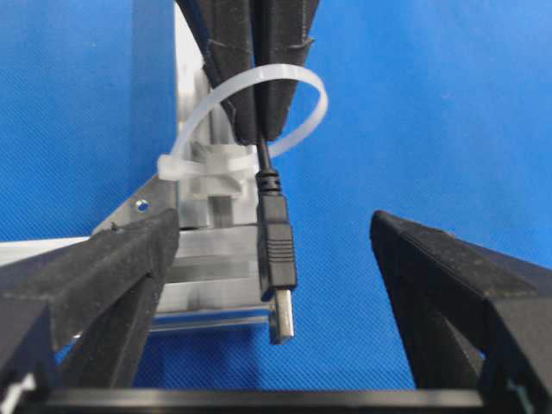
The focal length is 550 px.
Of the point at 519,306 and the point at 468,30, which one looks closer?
the point at 519,306

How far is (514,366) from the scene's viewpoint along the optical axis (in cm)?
7.6

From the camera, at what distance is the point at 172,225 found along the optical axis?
0.153 metres

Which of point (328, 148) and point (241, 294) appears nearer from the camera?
point (241, 294)

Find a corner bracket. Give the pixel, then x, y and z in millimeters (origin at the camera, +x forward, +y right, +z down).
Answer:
[142, 203], at (193, -43, 0)

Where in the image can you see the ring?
(259, 103)

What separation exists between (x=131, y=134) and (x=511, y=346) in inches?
7.32

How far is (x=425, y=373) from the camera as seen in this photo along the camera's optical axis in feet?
0.400

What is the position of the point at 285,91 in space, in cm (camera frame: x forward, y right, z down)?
(16.1, 0.6, -3.3)

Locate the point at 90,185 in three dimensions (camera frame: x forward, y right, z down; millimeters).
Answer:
(220, -70, -7)

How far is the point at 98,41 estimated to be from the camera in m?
0.252

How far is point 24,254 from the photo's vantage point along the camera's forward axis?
0.174m

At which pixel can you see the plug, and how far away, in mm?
(277, 259), 139 mm

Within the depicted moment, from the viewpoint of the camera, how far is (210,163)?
0.186m

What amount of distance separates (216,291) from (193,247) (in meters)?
0.016

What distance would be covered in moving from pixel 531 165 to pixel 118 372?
0.192 meters

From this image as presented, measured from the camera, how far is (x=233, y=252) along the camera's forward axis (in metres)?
0.181

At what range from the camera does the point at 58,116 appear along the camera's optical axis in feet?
0.765

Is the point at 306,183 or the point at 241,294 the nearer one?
the point at 241,294

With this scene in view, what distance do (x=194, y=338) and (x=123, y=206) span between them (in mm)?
53
